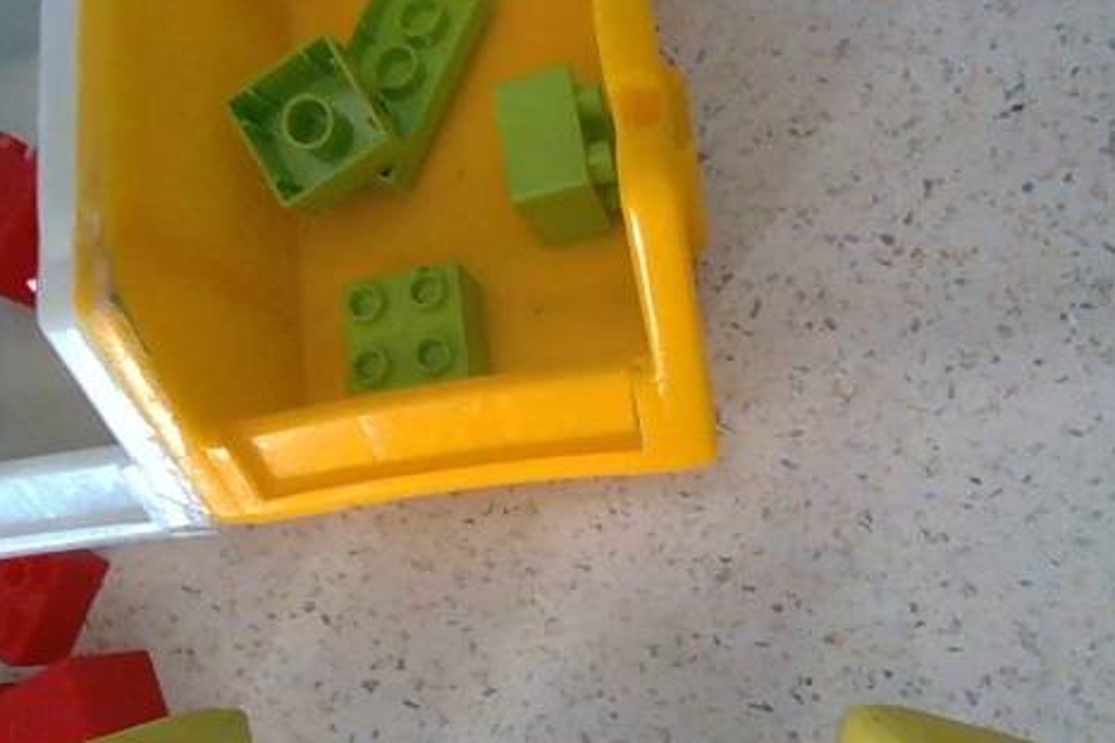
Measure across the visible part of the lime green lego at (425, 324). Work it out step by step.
True size ≈ 3.4 cm
Endpoints: (347, 338), (484, 315)
Size in the image = sqrt((484 - 347)^2 + (338 - 315)^2) = 139 px
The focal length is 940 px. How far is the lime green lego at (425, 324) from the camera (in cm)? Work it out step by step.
Depth = focal length * true size / size in the image = 940 * 3.4 / 139 = 23.0 cm
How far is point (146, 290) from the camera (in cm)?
19.5
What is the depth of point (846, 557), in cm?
21.4
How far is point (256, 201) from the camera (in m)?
0.243
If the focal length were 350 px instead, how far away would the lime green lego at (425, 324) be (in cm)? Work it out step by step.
Depth = focal length * true size / size in the image = 350 * 3.4 / 139 = 8.6 cm
